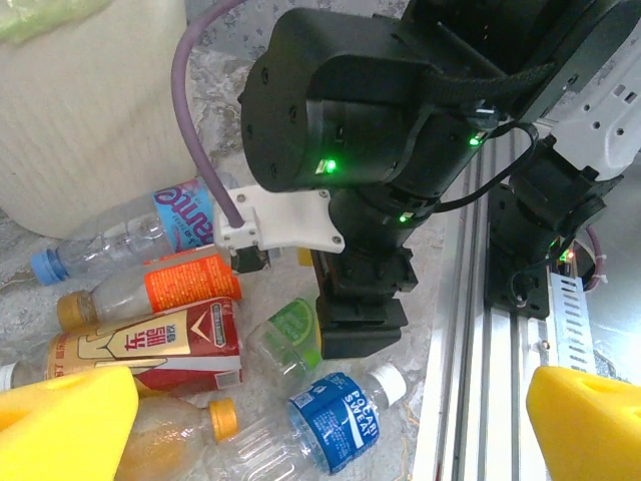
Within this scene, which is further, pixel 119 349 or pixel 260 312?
pixel 260 312

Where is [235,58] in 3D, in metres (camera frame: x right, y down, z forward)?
(-0.153, -0.312, 0.668)

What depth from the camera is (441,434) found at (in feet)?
1.13

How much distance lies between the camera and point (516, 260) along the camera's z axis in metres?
0.46

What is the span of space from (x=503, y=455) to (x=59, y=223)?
18.46 inches

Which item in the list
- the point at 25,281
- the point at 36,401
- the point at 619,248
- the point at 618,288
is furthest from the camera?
the point at 619,248

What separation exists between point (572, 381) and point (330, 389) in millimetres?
236

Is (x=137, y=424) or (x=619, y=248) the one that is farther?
(x=619, y=248)

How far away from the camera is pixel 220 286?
0.35 metres

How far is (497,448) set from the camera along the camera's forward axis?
34.2cm

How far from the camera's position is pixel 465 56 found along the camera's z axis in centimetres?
16.5

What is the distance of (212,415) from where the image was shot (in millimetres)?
286

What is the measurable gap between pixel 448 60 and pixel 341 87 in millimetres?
55

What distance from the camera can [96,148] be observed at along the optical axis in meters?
0.33

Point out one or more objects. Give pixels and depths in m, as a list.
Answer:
- blue-label bottle [336,421]: 0.277 m

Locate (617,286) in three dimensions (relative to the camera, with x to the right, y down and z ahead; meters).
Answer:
(0.354, 0.054, 0.470)

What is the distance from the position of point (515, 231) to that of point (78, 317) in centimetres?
44.4

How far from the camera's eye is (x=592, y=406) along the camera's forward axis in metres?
0.07
